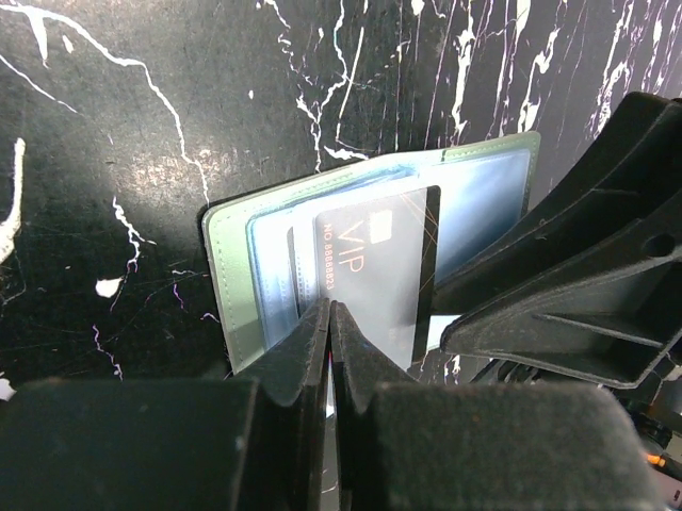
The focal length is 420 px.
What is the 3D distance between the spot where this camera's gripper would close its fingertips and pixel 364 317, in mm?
20

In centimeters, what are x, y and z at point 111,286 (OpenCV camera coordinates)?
(-5.7, 0.7, 10.7)

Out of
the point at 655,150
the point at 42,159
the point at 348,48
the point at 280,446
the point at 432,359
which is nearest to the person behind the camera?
the point at 280,446

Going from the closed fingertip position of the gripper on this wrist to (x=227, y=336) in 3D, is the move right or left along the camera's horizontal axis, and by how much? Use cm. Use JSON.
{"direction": "left", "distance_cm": 3.2}

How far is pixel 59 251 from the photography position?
9.6 cm

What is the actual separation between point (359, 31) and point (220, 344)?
11.2 cm

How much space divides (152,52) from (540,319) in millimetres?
154

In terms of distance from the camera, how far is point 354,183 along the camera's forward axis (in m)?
0.148

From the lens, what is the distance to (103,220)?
0.328 feet

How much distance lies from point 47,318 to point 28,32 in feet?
0.203

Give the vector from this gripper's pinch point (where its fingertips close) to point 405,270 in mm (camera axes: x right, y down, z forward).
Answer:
(30, -13, 16)

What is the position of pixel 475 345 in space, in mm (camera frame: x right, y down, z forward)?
(56, 34, 164)

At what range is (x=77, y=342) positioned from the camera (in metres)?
0.106

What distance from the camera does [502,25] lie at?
0.609ft

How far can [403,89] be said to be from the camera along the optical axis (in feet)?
0.512

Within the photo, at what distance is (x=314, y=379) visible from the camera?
3.15 inches

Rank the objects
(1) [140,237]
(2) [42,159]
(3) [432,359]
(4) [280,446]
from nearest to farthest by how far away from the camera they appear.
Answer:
(4) [280,446], (2) [42,159], (1) [140,237], (3) [432,359]

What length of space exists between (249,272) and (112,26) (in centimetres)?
7.2

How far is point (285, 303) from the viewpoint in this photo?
14.1 cm

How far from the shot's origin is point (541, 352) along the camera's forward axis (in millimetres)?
170

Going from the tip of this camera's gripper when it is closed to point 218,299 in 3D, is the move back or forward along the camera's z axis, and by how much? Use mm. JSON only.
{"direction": "back", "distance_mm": 20}

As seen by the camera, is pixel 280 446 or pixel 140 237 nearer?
pixel 280 446

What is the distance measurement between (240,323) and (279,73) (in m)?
0.077

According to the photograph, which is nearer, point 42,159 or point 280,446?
point 280,446

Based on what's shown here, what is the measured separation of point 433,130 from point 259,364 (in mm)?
133

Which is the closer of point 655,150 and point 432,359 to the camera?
point 655,150

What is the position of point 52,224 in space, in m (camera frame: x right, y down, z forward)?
(-0.063, -0.008, 0.093)
